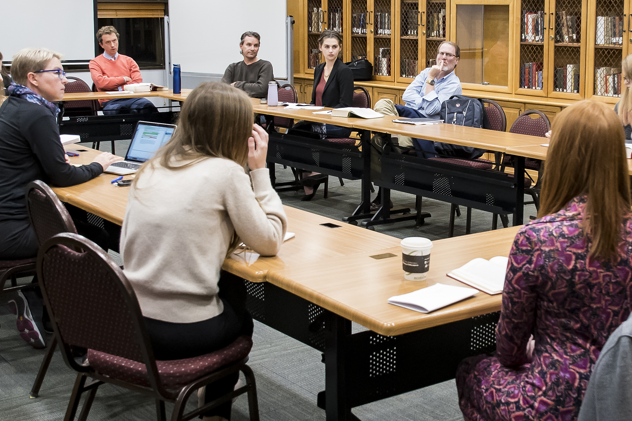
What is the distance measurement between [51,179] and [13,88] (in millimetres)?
422

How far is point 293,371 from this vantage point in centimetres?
385

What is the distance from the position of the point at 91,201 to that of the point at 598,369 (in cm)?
260

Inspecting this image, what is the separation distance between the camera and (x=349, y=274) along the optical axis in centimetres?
260

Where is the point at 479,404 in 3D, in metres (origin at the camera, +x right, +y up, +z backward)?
(0.39, -0.47, -2.19)

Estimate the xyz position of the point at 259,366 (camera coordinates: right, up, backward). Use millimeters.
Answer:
(-226, -649, -3906)

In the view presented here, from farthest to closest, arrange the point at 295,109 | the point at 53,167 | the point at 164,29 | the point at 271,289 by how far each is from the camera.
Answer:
the point at 164,29 → the point at 295,109 → the point at 53,167 → the point at 271,289

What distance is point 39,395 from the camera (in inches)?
145

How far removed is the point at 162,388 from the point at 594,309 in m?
1.19

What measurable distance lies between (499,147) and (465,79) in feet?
12.4

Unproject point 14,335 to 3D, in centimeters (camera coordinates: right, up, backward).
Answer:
(-135, -56, -437)

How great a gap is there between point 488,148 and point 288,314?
276 centimetres

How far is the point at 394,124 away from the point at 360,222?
2.50 ft

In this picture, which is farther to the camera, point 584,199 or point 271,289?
point 271,289

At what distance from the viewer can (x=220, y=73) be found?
11.1 metres

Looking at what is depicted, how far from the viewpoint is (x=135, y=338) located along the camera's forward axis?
8.10ft

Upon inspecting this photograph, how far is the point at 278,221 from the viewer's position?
109 inches

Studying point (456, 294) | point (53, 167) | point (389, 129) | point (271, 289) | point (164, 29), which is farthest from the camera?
point (164, 29)

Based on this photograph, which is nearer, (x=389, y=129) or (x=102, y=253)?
(x=102, y=253)

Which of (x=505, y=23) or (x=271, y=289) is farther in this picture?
(x=505, y=23)

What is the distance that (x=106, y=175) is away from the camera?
4482 mm

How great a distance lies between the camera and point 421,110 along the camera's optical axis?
6.88 m

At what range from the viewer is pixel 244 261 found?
2712 millimetres
